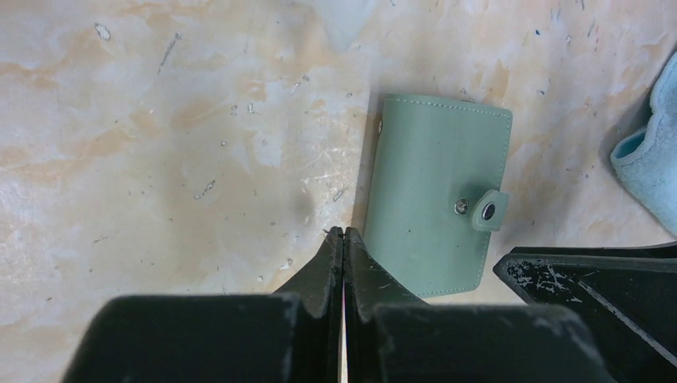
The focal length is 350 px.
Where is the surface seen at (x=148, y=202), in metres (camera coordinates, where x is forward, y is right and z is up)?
(0.144, -0.082, -0.005)

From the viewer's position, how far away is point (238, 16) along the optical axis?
141 millimetres

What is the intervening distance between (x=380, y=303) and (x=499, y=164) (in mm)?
139

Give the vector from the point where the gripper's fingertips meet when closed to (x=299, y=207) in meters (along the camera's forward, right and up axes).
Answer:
(0.020, -0.022, 0.012)

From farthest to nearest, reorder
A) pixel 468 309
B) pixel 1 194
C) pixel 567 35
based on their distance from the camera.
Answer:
pixel 567 35 → pixel 1 194 → pixel 468 309

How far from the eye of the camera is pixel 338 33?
0.514 feet

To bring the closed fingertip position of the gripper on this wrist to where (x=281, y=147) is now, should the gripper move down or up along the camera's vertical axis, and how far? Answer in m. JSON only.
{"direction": "up", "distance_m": 0.040}

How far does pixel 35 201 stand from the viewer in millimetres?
130

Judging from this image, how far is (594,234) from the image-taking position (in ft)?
0.85

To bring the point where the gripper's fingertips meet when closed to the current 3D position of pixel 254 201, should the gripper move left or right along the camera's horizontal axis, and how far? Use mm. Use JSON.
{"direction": "left", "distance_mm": 42}

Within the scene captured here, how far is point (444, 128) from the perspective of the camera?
0.547ft

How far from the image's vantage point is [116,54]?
129 millimetres

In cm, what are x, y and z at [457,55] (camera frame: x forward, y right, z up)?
(18.2, 6.0, 7.2)

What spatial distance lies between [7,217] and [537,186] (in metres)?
0.27

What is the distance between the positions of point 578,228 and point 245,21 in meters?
0.26

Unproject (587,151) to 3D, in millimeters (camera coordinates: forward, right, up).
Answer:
(236, 168, 28)

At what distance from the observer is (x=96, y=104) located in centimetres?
13.0

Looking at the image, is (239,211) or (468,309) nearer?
(468,309)

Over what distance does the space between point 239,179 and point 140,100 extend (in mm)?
49

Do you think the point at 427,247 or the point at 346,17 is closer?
the point at 346,17

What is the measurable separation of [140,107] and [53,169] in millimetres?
39

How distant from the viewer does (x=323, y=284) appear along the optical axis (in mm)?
90

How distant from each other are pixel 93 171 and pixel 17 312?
0.06 m

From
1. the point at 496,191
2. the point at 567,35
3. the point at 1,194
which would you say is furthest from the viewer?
the point at 567,35

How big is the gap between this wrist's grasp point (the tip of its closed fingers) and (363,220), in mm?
36

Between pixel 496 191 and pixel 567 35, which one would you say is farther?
pixel 567 35

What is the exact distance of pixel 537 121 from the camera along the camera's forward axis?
0.21 meters
